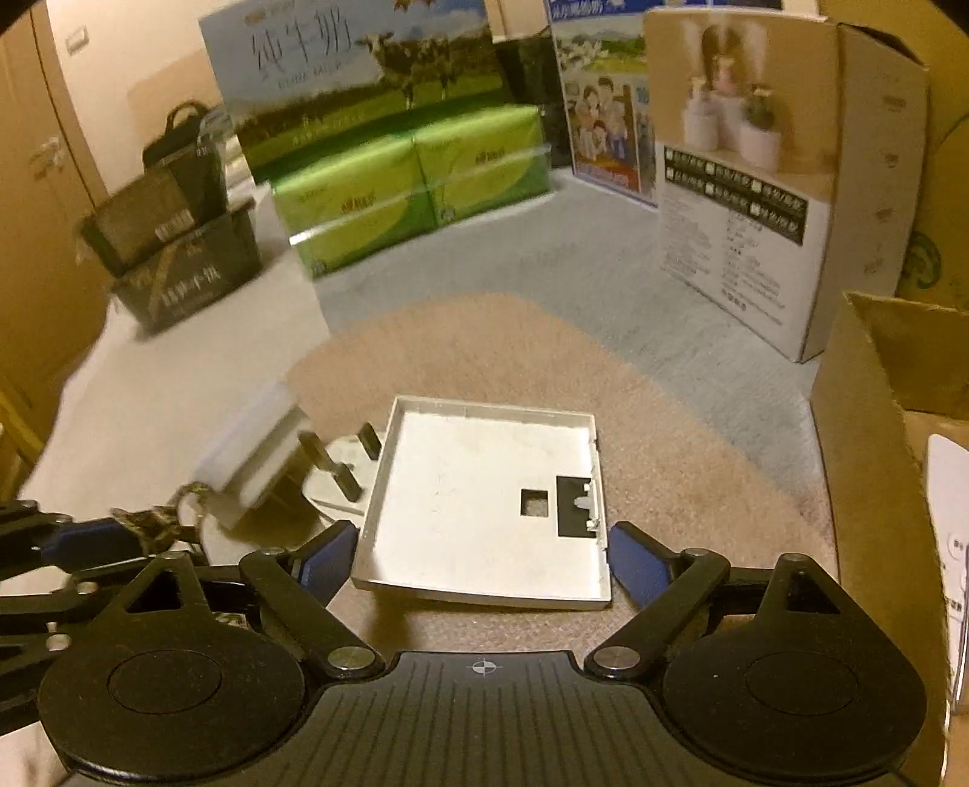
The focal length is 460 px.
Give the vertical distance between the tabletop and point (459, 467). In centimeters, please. 1.8 centimeters
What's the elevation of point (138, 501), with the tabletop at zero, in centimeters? 0.0 centimeters
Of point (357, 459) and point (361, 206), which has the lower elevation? Point (357, 459)
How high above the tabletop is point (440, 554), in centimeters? 1.8 centimeters
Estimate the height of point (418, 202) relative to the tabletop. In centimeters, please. 3.3 centimeters
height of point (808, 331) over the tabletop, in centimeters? 2.2 centimeters
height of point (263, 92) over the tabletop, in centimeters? 18.4 centimeters
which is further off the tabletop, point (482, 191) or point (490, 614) Point (482, 191)
